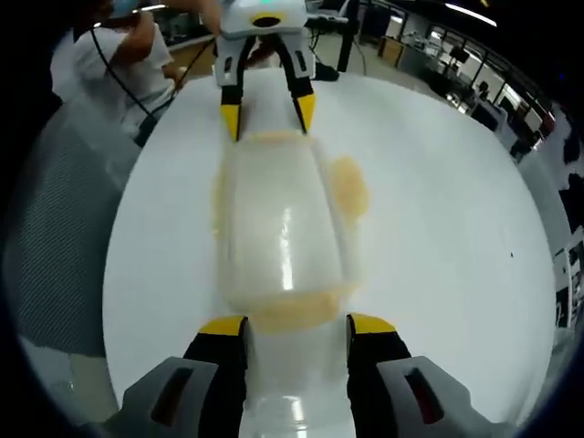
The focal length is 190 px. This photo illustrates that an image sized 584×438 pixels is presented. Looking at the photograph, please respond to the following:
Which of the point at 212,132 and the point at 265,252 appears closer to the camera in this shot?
the point at 265,252

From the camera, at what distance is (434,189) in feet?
0.668

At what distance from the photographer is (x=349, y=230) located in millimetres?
169

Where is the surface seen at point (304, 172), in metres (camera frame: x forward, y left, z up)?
(0.194, -0.010, 0.054)

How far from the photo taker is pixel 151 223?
159mm

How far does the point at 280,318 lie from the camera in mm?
133

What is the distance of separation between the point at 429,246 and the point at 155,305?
271 mm

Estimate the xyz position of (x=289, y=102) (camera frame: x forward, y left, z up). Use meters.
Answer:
(0.260, 0.008, 0.192)

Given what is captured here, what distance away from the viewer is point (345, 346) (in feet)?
0.411

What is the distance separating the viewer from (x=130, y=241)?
0.485ft

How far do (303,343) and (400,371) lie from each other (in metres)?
0.093

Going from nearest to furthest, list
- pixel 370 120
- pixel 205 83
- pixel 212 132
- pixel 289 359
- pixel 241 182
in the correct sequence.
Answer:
pixel 289 359 < pixel 241 182 < pixel 212 132 < pixel 370 120 < pixel 205 83

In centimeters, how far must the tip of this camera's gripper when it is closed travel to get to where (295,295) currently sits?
1.8

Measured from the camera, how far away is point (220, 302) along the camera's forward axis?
0.135 meters

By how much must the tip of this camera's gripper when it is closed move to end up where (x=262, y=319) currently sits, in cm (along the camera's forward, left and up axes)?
(0.4, 3.6, -1.6)

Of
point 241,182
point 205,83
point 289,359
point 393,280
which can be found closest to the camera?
point 289,359

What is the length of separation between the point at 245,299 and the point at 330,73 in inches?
16.71

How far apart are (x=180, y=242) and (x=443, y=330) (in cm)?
27.0

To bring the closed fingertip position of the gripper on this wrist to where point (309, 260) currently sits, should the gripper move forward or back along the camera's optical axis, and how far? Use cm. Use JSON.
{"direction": "forward", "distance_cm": 2.7}

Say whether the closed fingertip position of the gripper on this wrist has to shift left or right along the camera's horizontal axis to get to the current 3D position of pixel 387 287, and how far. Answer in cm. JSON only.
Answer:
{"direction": "right", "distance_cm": 6.8}

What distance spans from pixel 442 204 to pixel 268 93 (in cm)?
31.5

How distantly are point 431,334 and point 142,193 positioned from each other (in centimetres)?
34.2

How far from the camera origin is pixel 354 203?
0.182m

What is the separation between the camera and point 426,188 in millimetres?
202

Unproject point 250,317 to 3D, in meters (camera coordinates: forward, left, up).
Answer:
(0.132, 0.034, -0.070)

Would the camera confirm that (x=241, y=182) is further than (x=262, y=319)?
Yes

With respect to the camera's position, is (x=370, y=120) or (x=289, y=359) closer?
(x=289, y=359)
